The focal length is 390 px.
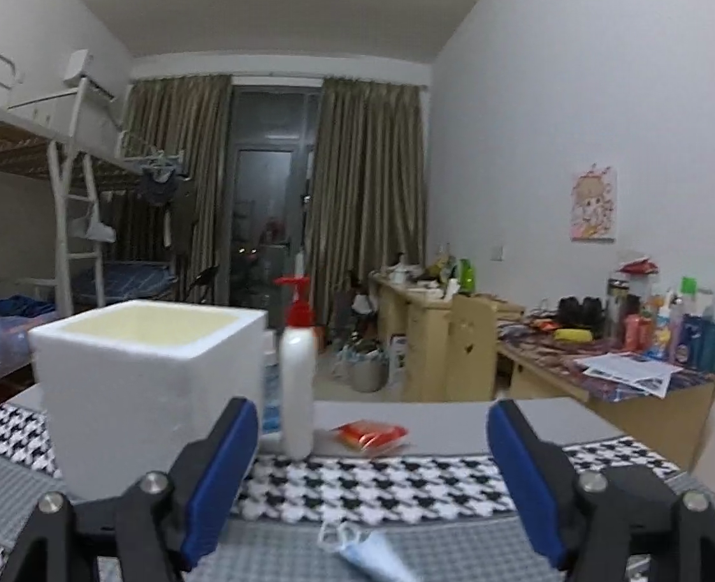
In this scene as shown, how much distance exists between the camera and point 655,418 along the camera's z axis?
0.663m

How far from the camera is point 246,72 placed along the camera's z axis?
359.9 centimetres

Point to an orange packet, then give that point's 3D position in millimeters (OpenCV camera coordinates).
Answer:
(371, 436), at (16, 166, 428)

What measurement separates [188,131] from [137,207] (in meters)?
0.947

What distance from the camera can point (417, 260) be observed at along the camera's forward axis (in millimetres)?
3943

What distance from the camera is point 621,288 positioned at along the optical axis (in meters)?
1.024

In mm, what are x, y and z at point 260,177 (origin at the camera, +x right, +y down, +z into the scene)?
(-1017, -1195, 3905)

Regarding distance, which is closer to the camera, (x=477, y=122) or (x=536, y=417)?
(x=536, y=417)

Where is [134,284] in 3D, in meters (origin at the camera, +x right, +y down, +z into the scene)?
(-1.922, -0.063, 2.981)

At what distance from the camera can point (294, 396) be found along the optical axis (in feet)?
1.289

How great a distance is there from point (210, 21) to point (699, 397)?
170.51 inches

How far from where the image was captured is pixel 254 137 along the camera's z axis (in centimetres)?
384.5

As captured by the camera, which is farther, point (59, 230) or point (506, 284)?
point (506, 284)

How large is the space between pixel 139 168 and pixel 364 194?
2.169 meters

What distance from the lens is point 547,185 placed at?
174.3cm

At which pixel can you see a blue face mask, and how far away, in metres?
(371, 560), 0.228 metres

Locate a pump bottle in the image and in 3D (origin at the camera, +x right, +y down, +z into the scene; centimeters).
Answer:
(298, 378), at (-6.1, 8.9, 39.1)

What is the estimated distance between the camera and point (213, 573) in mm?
216

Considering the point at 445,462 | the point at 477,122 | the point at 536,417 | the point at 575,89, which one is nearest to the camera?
the point at 445,462

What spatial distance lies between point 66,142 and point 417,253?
127.88 inches
